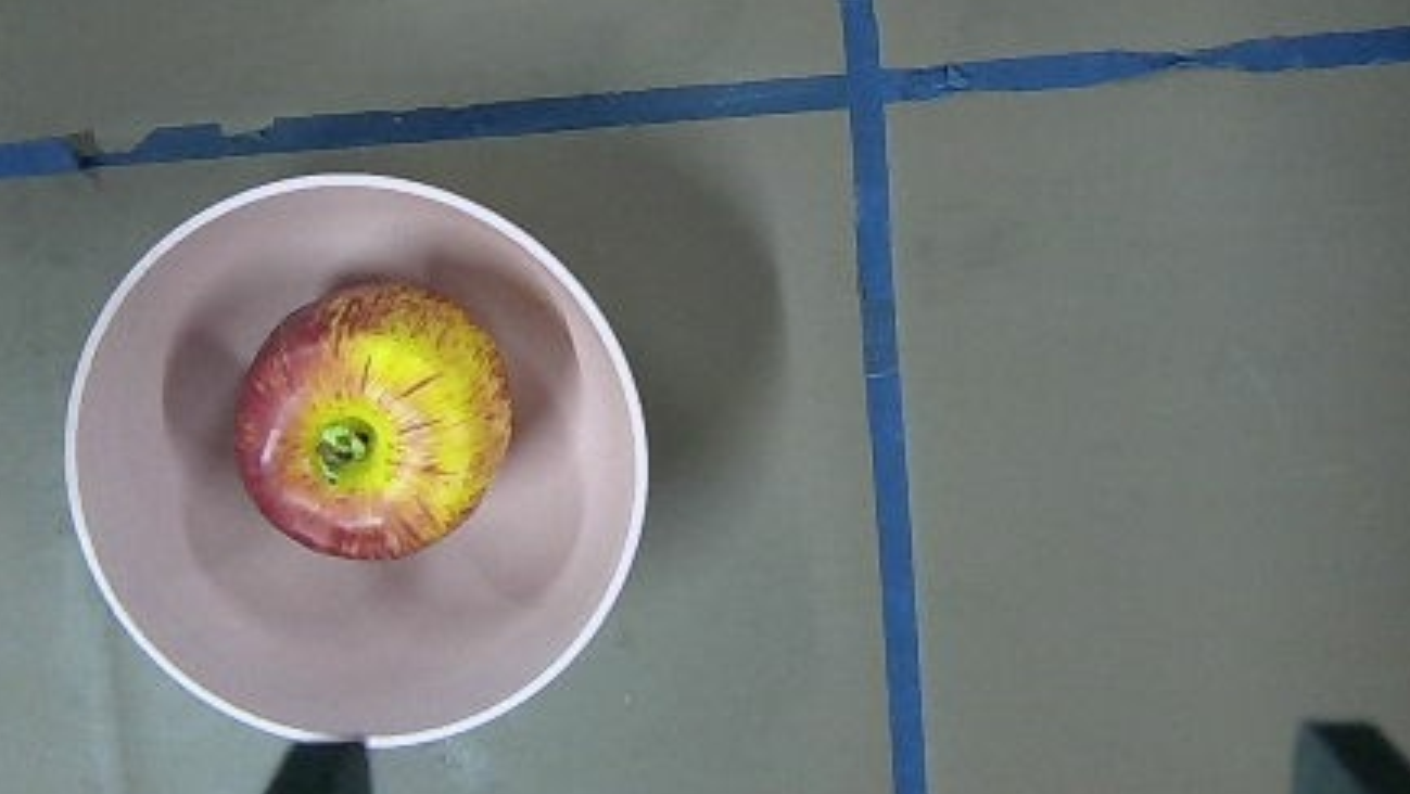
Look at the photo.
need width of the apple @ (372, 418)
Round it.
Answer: 7 cm
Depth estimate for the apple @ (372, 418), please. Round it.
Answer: 38 cm
